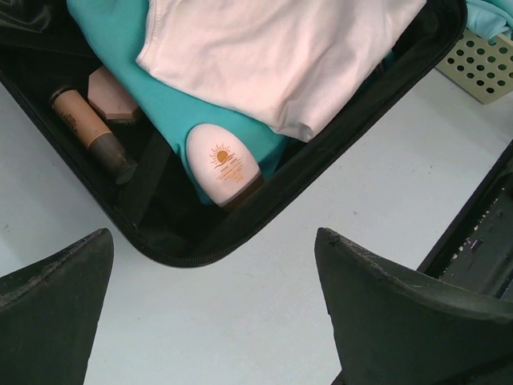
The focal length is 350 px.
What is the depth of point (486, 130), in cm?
43.3
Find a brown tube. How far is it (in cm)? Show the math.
Pixel: (70, 104)
Endpoints: (82, 143), (105, 124)
Apparent size = √((105 − 82)² + (143 − 124)²) = 30 px
Physical size ≈ 3.0 cm
Depth = focal length × physical size / apparent size = 350 × 3.0 / 30 = 35.0 cm
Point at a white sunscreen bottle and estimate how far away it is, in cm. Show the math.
Pixel: (224, 166)
Endpoints: (196, 180), (243, 144)
Apparent size = √((243 − 196)² + (180 − 144)²) = 59 px
Physical size ≈ 5.9 cm
Depth = focal length × physical size / apparent size = 350 × 5.9 / 59 = 35.0 cm
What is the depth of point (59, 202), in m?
0.353
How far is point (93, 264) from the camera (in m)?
0.124
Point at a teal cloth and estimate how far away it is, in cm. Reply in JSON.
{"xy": [110, 19], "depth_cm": 32.8}
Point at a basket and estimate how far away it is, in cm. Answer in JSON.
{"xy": [490, 67], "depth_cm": 40.2}
